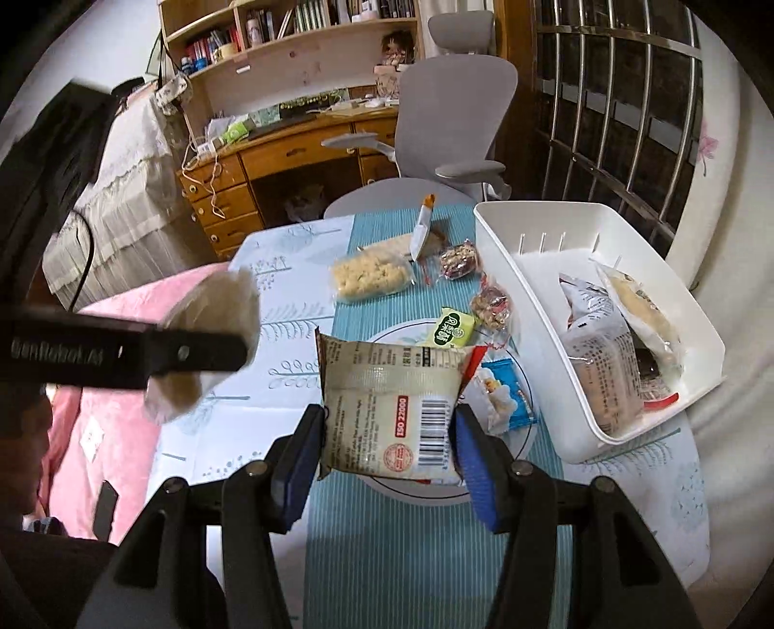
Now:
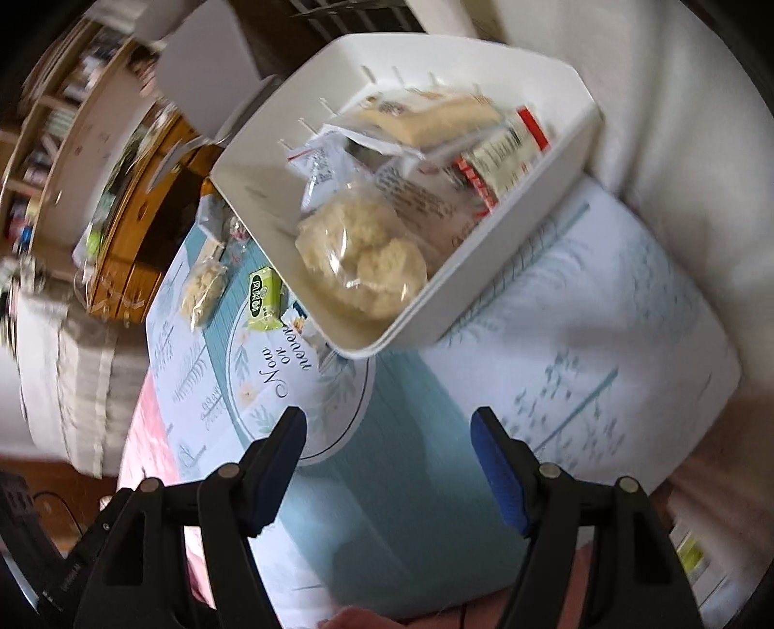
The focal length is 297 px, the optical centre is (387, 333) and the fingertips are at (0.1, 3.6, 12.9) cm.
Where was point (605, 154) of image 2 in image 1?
[706, 406]
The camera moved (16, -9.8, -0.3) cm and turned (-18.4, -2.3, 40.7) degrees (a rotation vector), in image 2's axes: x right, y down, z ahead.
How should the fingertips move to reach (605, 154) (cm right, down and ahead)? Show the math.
In image 1: (706, 406)
Lens distortion: too large to triangulate
Estimated depth ≈ 14.3 cm
Right of the camera ≈ 16.1 cm
Down from the camera ≈ -13.2 cm
From the fingertips = (right, down, depth) - fingertips = (16.1, -13.2, 14.3) - (0.1, 3.6, 12.9) = (16.0, -16.8, 1.4) cm
Would closing now pinch that exact spot? no
